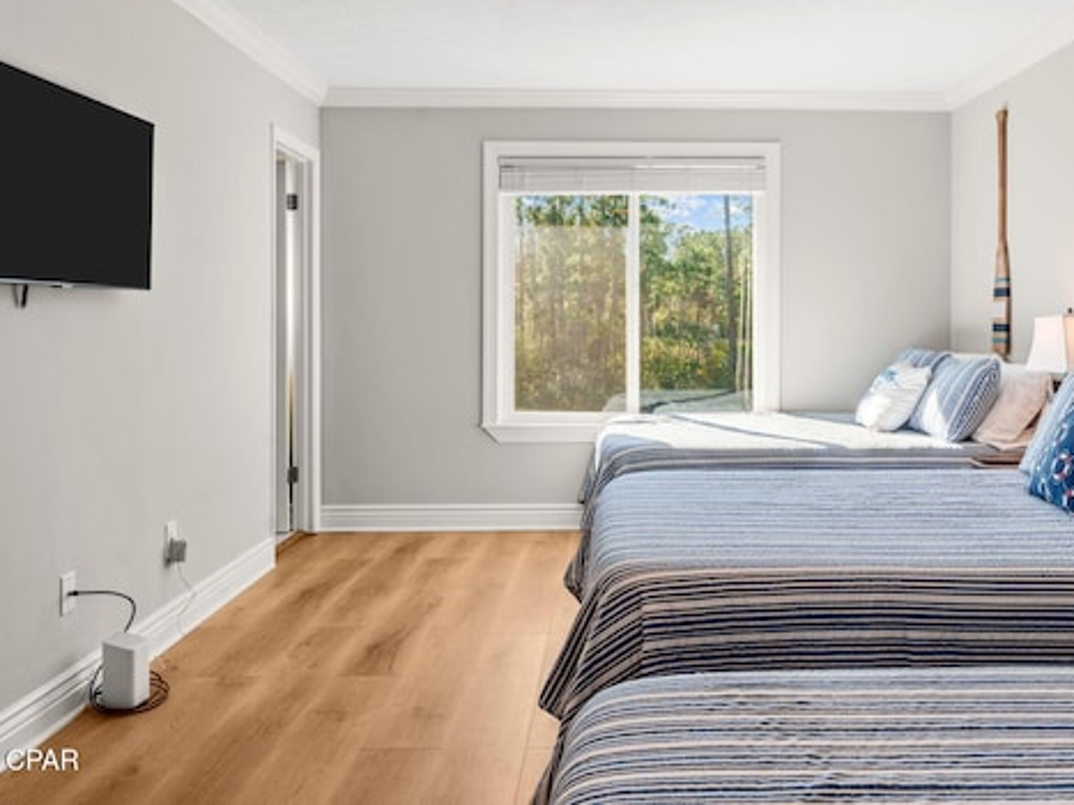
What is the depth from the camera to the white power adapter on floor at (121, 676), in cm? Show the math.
Opposite edges: (123, 633), (123, 710)
Real size across the view ≈ 22.9 cm
Size in pixels = 710 - 633 = 77 px
Focal length ≈ 940 px
Distance = focal length · real size / size in pixels = 940 · 22.9 / 77 = 279.6 cm
